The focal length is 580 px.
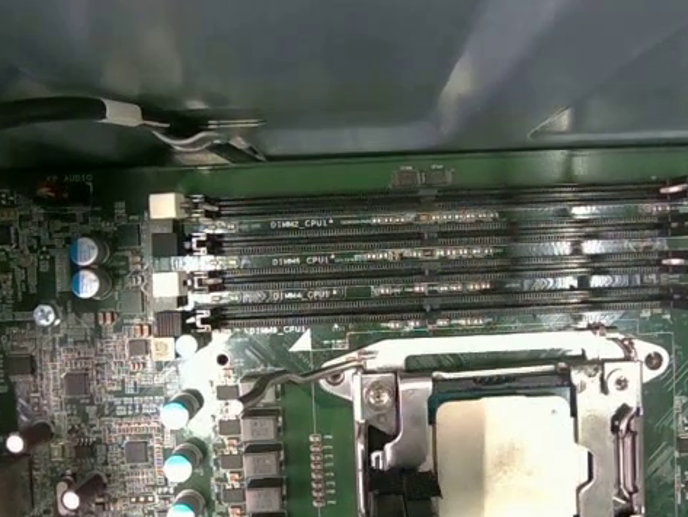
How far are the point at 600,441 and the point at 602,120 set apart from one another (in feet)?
0.295

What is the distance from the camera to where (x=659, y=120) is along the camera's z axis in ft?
0.476

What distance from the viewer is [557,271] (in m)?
0.165

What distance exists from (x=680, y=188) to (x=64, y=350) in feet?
0.601

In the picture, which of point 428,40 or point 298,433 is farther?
point 298,433

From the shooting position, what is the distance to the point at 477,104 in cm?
12.6

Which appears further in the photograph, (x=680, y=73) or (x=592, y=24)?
(x=680, y=73)

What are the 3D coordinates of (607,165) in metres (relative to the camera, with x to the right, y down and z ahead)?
(0.077, -0.027, 0.165)

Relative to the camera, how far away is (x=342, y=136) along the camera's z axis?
0.533 feet

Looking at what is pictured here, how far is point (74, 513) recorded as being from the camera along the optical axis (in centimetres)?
17.0

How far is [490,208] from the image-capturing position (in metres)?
0.166

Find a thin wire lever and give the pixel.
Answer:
(272, 377)

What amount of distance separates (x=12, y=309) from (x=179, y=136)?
0.077 m

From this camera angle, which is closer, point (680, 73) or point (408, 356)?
point (680, 73)

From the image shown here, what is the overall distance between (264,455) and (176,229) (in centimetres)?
6.7

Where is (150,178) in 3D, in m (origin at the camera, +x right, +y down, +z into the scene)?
(-0.056, -0.023, 0.170)

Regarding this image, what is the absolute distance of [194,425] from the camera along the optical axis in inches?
6.68

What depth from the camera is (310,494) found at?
0.169 metres
